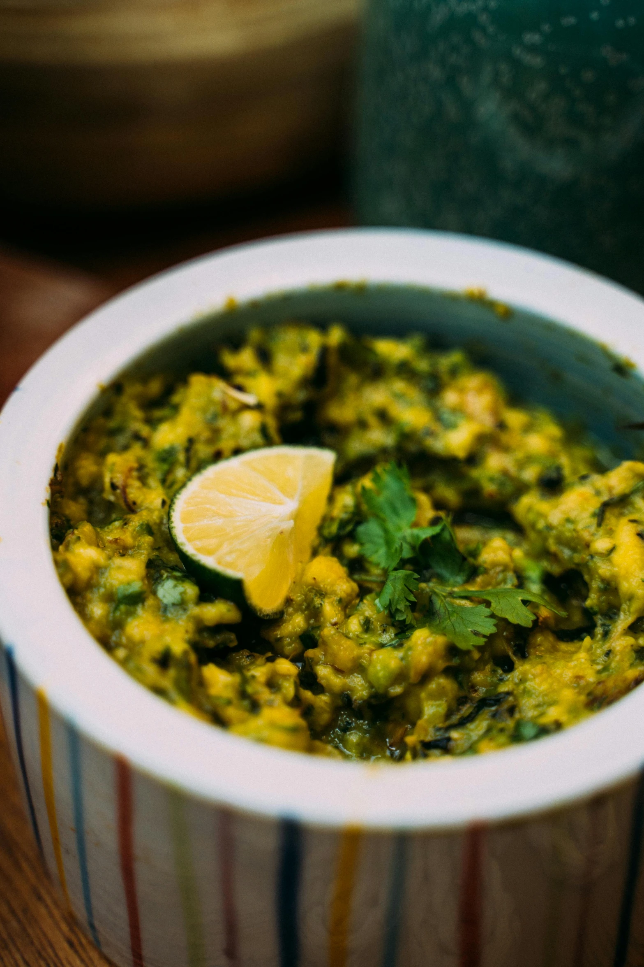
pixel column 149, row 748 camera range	9.8 inches
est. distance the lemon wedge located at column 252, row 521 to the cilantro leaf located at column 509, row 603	2.2 inches
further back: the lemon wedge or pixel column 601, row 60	Pixel column 601, row 60
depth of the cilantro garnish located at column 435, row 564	12.1 inches
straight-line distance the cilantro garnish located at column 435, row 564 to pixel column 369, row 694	1.5 inches
